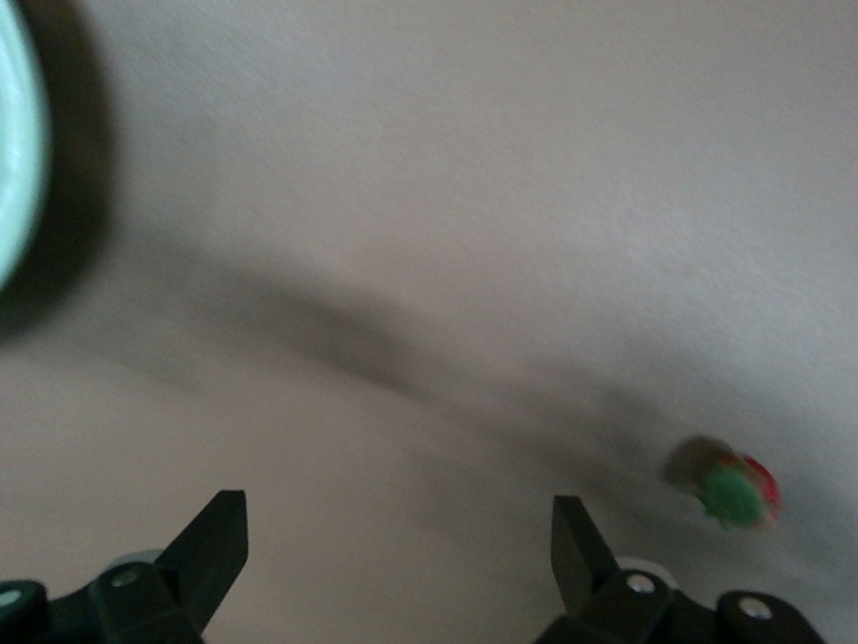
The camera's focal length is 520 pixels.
Homework: given the wrist camera view, must the robot's hand move up or down to point directly at the mint-green plate at (x=24, y=153)?
Answer: Up from the camera's view.
how far sideways is the mint-green plate at (x=24, y=153) from the tool tip
No need to be exact.
Answer: Looks like 13 cm to the left.
